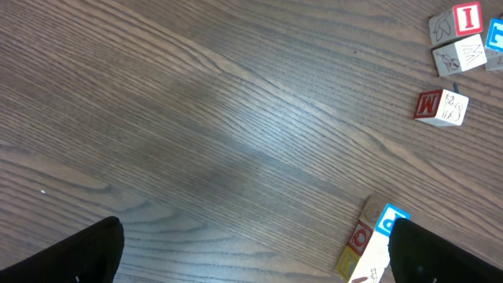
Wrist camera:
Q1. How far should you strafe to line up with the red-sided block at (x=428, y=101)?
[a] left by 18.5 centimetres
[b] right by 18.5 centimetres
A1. b

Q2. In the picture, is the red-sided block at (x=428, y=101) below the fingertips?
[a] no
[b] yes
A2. a

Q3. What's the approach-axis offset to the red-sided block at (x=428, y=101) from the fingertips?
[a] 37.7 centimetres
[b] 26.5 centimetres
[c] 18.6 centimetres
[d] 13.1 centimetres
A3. c

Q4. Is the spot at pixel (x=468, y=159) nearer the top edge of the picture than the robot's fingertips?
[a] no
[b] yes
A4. b

